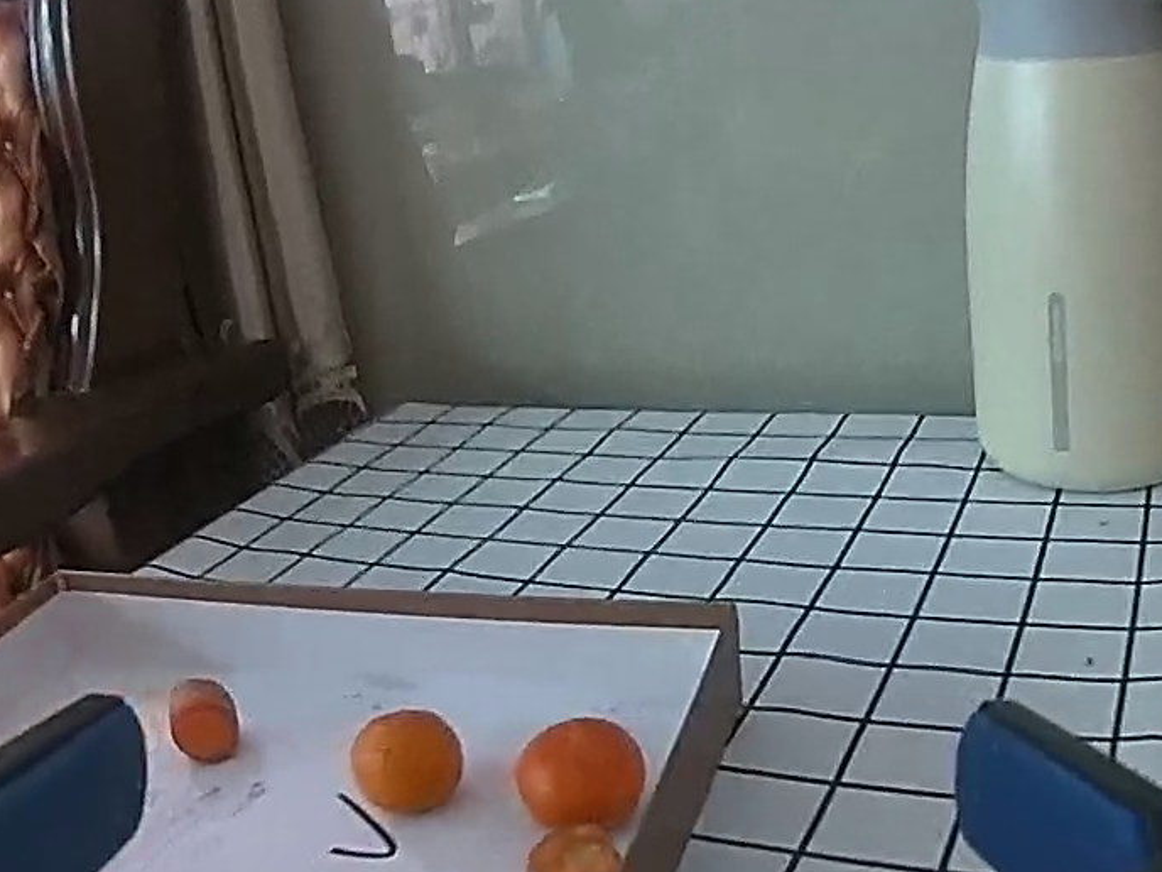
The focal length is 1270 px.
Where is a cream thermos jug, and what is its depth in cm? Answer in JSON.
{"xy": [1095, 313], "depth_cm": 56.2}
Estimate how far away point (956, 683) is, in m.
0.465
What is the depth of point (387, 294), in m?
0.930
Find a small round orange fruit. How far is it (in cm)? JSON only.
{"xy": [401, 756], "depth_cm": 42.9}
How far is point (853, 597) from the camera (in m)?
0.541
